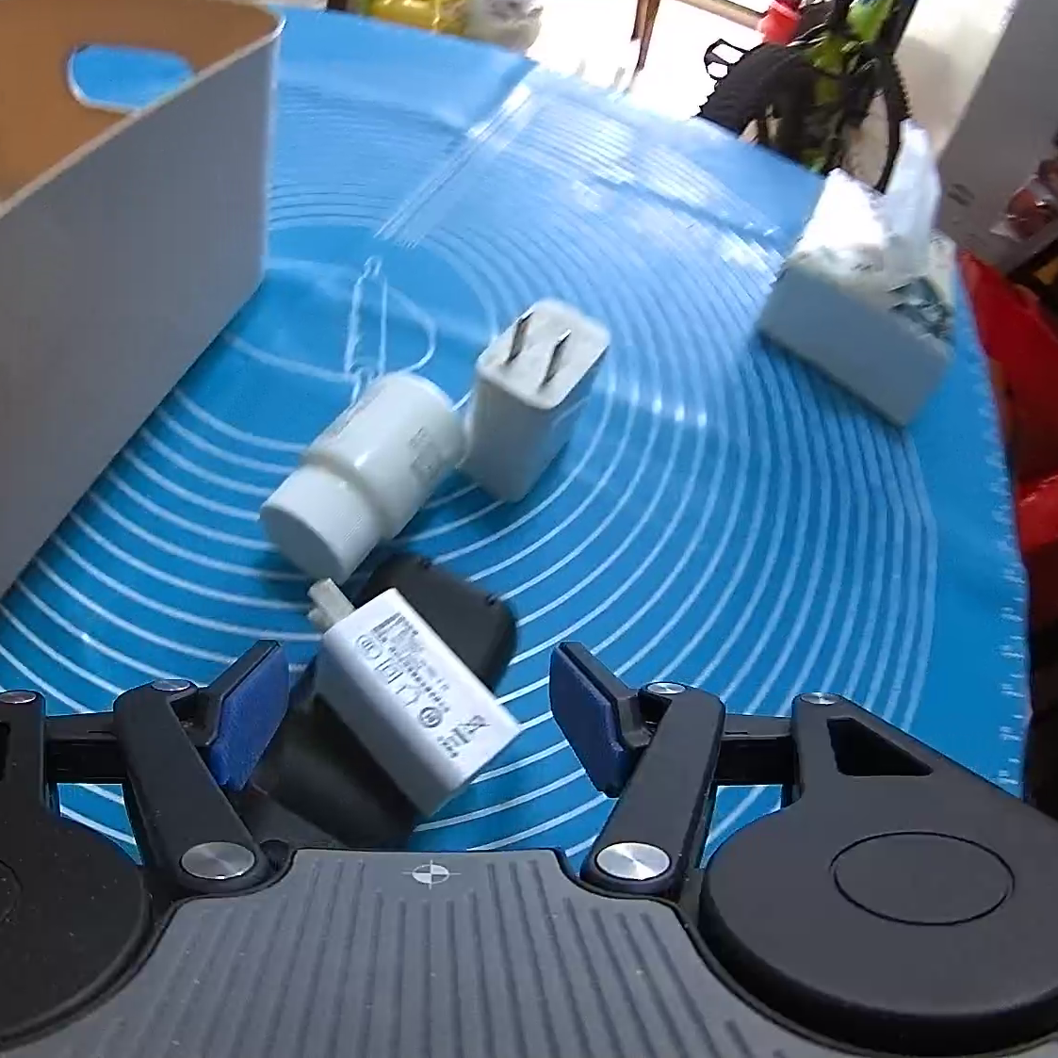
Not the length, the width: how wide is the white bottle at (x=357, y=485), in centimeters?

3.5 cm.

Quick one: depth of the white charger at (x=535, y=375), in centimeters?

20.4 cm.

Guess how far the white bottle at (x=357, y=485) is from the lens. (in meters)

0.195 m.

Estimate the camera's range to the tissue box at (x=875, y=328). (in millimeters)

263 mm.

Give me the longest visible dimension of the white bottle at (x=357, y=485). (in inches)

2.7 in.

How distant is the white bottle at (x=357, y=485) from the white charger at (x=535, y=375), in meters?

0.061 m.

